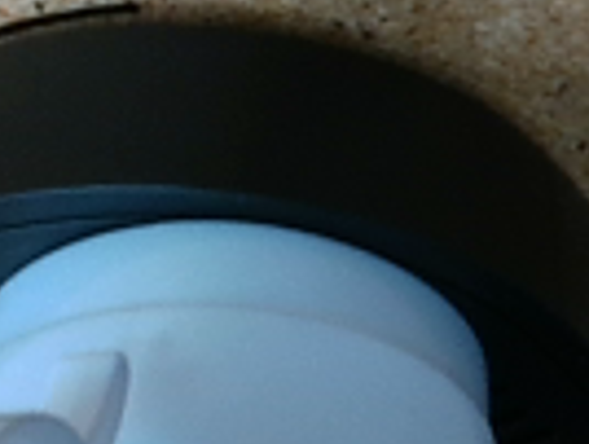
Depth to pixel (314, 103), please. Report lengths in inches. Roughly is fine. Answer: 6
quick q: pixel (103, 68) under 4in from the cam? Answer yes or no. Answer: No.
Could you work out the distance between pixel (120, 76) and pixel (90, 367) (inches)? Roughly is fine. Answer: 2
